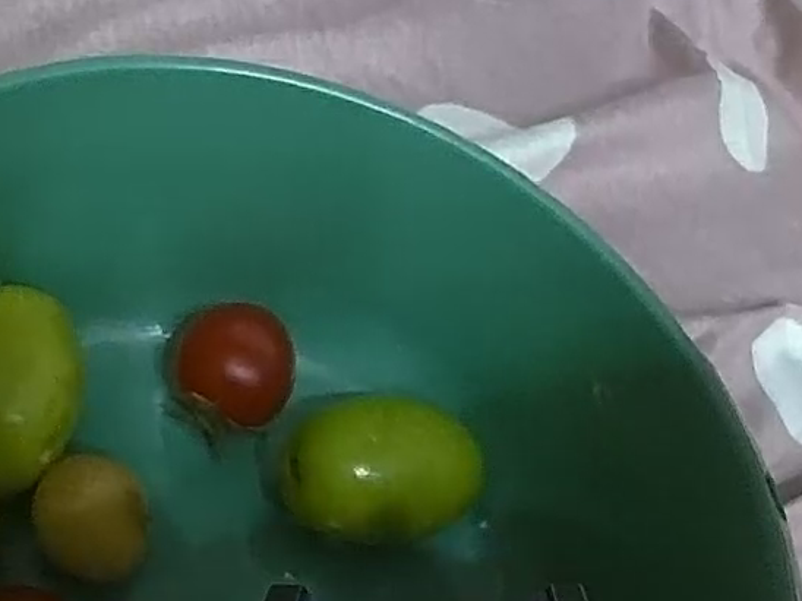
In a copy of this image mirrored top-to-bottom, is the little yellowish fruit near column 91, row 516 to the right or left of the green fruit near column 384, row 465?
left
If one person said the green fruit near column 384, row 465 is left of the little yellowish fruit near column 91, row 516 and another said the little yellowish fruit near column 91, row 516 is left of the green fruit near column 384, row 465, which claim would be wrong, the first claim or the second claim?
the first claim
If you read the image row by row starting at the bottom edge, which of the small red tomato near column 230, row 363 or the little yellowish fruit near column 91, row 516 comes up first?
the little yellowish fruit
